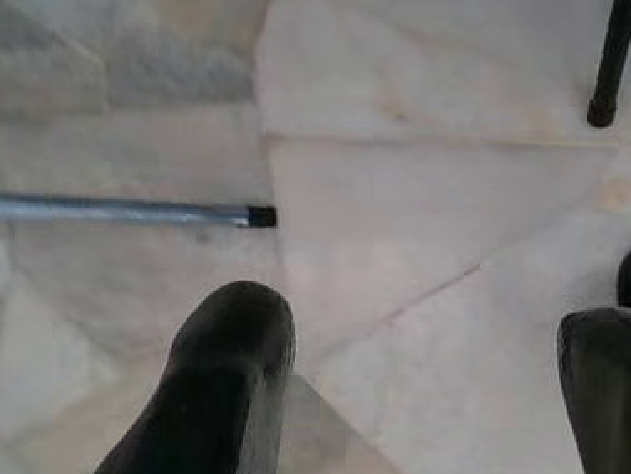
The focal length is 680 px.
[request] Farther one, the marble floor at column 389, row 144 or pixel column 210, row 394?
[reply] marble floor at column 389, row 144
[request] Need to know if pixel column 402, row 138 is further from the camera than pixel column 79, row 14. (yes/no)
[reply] No
